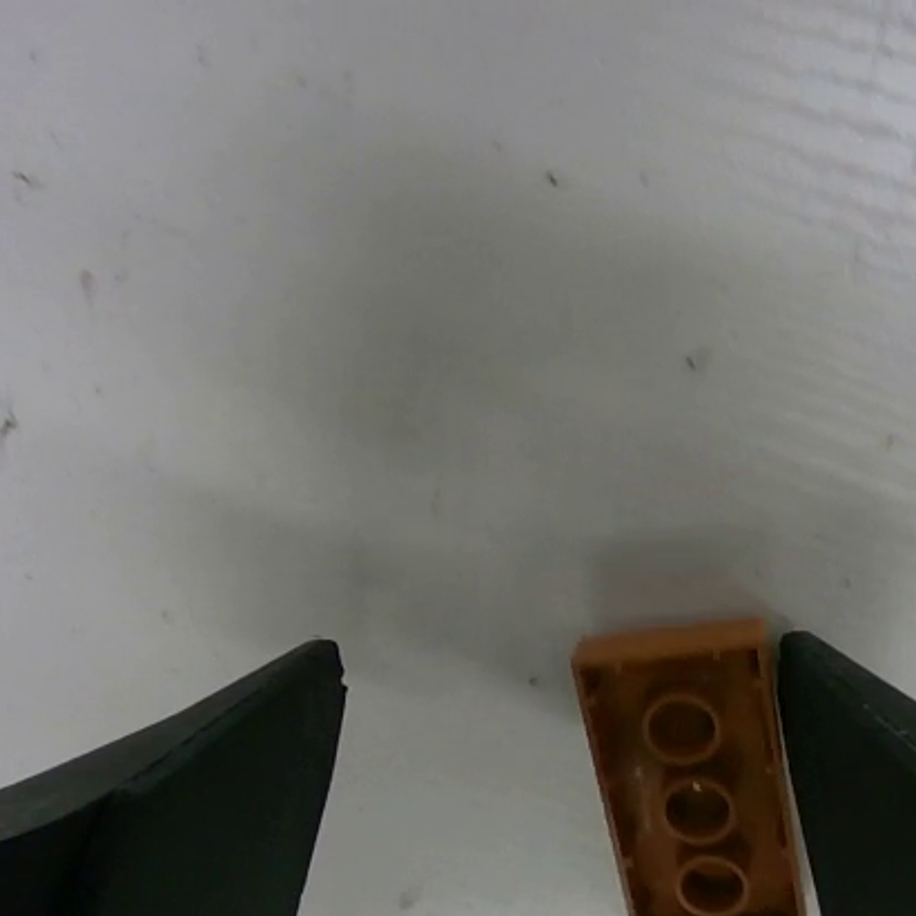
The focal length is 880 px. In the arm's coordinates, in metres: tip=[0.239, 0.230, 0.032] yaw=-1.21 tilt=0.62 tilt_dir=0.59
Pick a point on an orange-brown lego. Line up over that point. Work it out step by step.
Orange-brown lego: at (678, 700)
Going straight down, the gripper lands at: (567, 640)
Offset right in the image: about 0.020 m
Offset up in the image: about -0.006 m
Image right, in the arm's axes = (cos(yaw), sin(yaw)) = (cos(-1.21), sin(-1.21)) = (0.353, -0.936)
Image up, in the arm's axes = (-sin(yaw), cos(yaw)) = (0.936, 0.353)
Move = offset right * image right + offset up * image up = 0.020 * (0.353, -0.936) + (-0.006) * (0.936, 0.353) = (0.001, -0.021) m
New position = tip + move = (0.239, 0.230) + (0.001, -0.021) = (0.240, 0.209) m
Distance to move = sqrt(0.001^2 + (-0.021)^2) = 0.021 m
Lined up already (within 0.02 m)? 0.021 >= 0.02, so no
